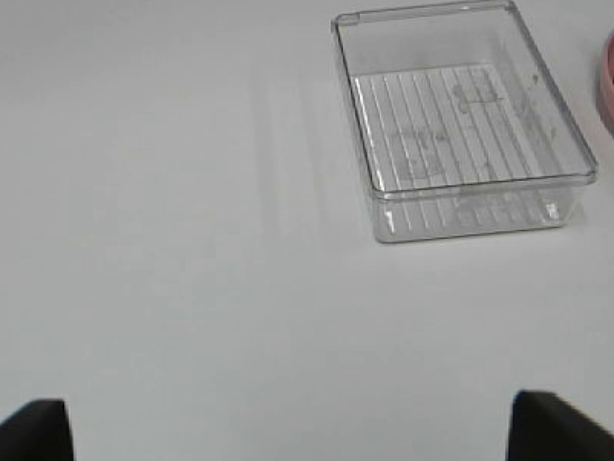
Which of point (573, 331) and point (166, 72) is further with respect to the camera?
point (166, 72)

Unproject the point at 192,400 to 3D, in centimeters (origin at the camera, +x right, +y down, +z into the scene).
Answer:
(-6.2, 9.1, 40.3)

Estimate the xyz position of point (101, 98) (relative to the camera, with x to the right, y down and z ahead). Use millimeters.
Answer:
(-157, -101, 578)

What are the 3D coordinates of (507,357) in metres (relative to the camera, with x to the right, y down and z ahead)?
(0.110, 0.070, 0.419)

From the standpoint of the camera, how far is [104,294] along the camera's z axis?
45.2 cm

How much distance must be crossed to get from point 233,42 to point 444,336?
32.2 centimetres

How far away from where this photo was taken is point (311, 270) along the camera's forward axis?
462mm

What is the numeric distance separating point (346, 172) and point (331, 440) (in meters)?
0.199

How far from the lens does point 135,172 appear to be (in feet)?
1.715

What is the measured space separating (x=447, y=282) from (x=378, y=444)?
11.5cm

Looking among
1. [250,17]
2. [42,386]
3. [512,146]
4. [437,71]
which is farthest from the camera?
[250,17]

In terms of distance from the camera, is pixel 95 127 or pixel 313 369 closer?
pixel 313 369

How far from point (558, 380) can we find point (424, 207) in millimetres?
123

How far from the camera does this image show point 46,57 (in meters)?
0.616

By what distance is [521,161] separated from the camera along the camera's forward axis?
20.54 inches

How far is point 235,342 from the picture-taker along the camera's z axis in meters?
0.427

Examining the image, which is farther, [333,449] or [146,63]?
[146,63]

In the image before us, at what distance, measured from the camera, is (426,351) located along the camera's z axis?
422 mm

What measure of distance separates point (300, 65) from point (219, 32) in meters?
0.082

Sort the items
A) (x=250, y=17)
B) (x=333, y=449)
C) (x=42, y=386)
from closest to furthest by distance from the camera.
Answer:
(x=333, y=449) < (x=42, y=386) < (x=250, y=17)

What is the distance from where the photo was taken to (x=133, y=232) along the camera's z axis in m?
0.486

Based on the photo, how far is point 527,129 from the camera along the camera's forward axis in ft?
1.764

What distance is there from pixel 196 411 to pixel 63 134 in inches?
10.07
